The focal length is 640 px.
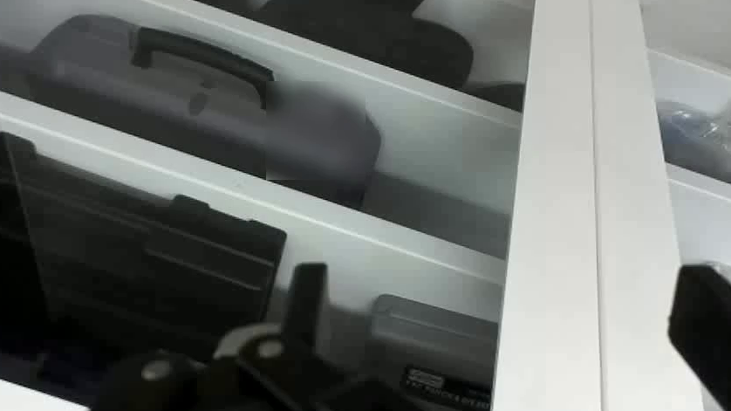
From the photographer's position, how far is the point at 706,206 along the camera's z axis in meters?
0.653

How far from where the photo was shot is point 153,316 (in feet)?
1.669

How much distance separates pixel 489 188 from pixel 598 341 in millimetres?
327

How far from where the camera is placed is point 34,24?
0.685 metres

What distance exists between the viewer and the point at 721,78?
84.2 cm

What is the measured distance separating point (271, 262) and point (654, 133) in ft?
1.187

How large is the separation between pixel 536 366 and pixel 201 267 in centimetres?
23.9

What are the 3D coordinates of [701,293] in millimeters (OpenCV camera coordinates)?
(77, 20, 144)

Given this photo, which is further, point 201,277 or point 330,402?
point 201,277

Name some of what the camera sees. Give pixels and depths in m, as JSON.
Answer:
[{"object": "door", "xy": [553, 167], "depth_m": 0.502}]

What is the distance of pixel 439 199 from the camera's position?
2.399ft

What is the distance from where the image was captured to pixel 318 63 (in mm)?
637

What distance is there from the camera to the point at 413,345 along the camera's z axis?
0.501m

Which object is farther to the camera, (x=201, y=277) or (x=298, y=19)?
(x=298, y=19)

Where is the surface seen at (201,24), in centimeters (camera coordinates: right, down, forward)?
(-16.0, -17.6, 63.3)

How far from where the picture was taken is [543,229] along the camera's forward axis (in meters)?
0.450

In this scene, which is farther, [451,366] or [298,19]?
[298,19]

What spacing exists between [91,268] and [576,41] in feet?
1.668
